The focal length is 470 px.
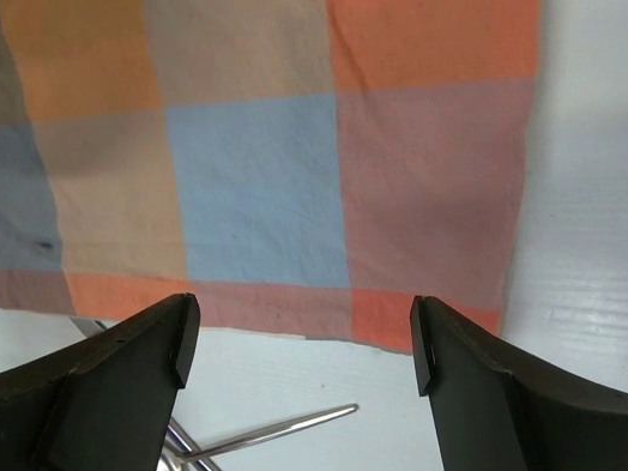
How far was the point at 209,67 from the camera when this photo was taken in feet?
0.821

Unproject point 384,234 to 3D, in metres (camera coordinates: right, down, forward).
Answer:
(0.036, -0.001, 0.243)

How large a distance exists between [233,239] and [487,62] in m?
0.162

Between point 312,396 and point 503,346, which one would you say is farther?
point 312,396

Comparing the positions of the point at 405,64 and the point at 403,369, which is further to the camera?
the point at 403,369

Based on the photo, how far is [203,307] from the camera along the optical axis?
0.971 ft

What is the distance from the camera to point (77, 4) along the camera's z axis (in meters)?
0.265

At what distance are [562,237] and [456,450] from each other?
0.151 m

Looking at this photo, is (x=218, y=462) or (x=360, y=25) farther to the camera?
(x=218, y=462)

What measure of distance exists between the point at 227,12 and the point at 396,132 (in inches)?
4.11

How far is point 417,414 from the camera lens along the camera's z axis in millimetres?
280

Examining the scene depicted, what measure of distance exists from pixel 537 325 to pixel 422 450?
0.363 feet

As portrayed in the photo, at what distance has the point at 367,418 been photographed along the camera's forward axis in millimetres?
294

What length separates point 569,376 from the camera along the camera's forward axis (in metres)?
0.084

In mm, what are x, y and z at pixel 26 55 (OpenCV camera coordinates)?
(-174, -109, 287)

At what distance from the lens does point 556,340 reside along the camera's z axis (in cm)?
23.8

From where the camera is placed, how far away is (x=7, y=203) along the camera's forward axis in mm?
333

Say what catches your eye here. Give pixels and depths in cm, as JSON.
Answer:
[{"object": "cutlery", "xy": [252, 435], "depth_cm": 33.2}]
